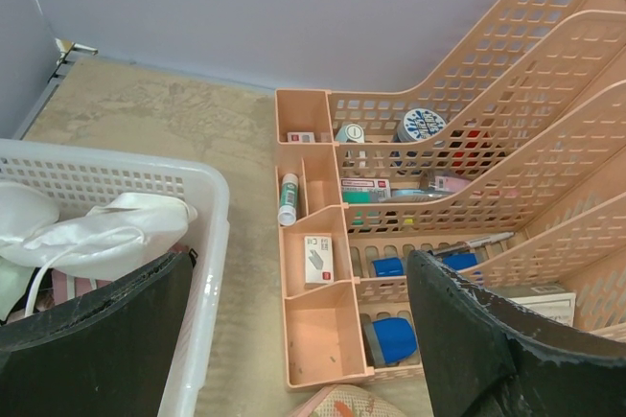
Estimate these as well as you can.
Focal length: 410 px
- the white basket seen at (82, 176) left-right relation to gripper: left
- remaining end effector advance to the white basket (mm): 204
